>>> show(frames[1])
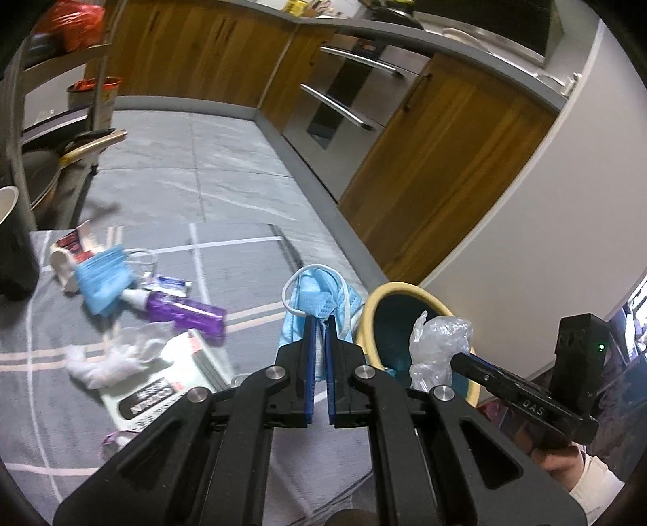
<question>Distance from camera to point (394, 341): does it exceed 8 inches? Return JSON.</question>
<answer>{"estimate": true}</answer>
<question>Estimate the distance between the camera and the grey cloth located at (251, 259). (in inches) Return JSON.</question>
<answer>{"estimate_in": 13.6}</answer>
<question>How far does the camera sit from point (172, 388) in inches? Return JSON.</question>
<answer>{"estimate_in": 6.9}</answer>
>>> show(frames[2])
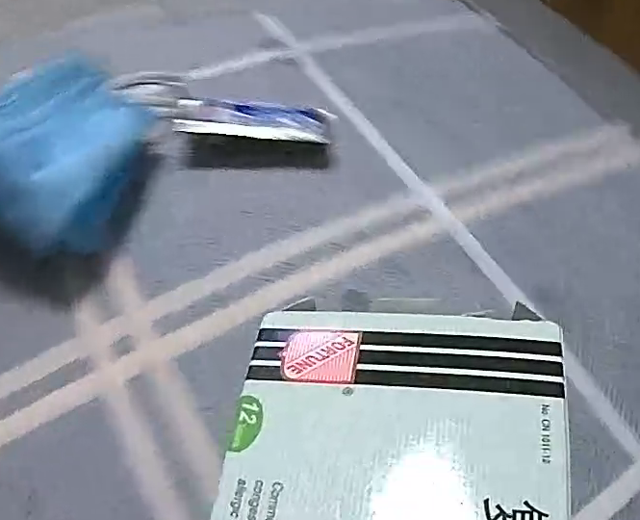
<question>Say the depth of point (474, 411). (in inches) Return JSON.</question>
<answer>{"estimate_in": 4.3}</answer>
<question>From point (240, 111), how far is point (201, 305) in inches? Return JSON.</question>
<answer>{"estimate_in": 3.4}</answer>
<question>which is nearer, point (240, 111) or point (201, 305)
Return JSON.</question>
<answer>{"estimate": "point (201, 305)"}</answer>
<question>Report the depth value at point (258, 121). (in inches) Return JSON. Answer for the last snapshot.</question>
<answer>{"estimate_in": 8.8}</answer>
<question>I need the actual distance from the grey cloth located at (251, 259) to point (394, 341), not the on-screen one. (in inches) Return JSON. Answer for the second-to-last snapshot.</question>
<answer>{"estimate_in": 13.4}</answer>
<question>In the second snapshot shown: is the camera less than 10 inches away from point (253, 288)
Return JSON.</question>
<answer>{"estimate": true}</answer>
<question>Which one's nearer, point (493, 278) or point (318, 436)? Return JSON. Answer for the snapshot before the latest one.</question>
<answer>{"estimate": "point (318, 436)"}</answer>
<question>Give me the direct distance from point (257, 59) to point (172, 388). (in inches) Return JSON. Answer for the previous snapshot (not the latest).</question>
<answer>{"estimate_in": 64.4}</answer>
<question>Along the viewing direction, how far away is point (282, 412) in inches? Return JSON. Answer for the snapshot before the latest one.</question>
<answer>{"estimate_in": 2.5}</answer>
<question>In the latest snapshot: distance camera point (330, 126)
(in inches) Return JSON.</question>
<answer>{"estimate_in": 9.7}</answer>
